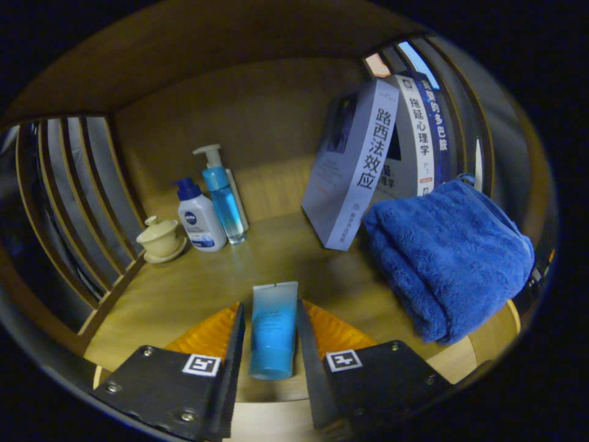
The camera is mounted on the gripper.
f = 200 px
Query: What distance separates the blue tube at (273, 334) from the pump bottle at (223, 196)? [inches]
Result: I'd say 9.3 inches.
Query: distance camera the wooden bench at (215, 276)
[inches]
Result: 9.5 inches or so.
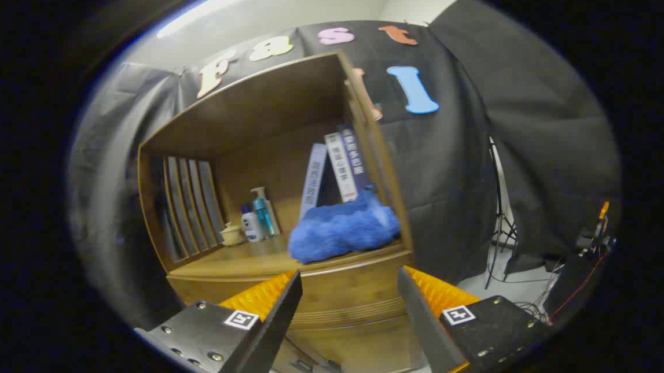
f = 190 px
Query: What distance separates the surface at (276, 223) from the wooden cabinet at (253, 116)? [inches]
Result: I'd say 15.0 inches.
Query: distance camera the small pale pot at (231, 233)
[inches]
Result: 20.6 inches or so.
